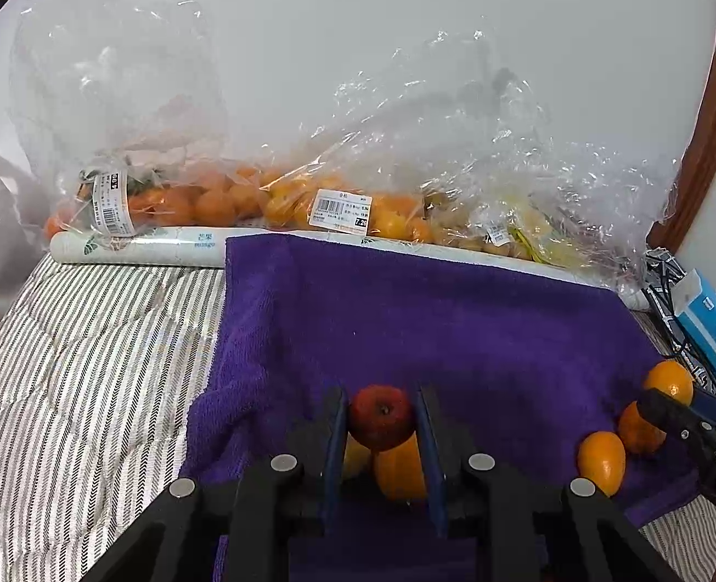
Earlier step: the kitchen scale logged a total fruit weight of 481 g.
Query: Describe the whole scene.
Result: A dark gripper holds a round reddish fruit over a purple towel, with several orange fruits lying on the towel. Behind it, clear plastic bags of fruit with white labels sit against a pale wall, next to a long white roll. The surface beneath is covered with striped, quilted fabric.
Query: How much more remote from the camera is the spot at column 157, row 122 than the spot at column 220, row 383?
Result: The spot at column 157, row 122 is farther by 8 centimeters.
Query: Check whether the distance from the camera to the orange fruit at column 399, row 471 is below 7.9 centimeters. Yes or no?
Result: No
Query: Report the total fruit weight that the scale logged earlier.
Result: The scale logged a total fruit weight of 481 g.
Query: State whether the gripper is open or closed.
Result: Partly open, around a round object
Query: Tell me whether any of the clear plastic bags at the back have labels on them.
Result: Yes, there are white printed labels on the bags.
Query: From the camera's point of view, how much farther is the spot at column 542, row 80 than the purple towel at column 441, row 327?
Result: The spot at column 542, row 80 sits 8 centimeters further back.
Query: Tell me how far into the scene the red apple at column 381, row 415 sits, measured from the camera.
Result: Around 10 centimeters.
